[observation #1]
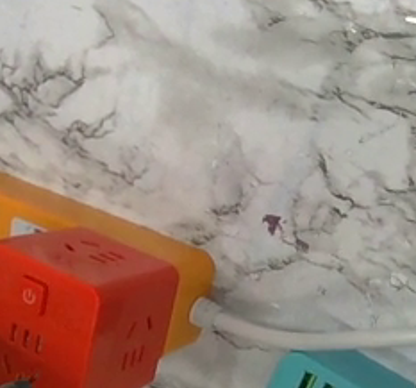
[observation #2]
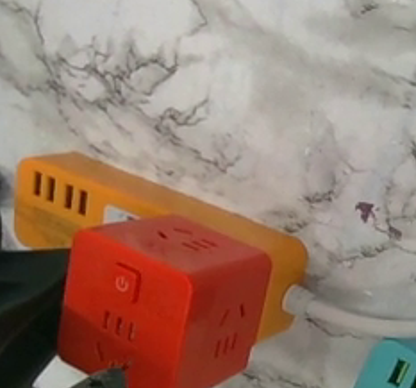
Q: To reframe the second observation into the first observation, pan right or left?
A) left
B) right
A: B
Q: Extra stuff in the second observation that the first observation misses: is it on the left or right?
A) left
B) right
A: A
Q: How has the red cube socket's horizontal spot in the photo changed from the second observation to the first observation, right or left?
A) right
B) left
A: B
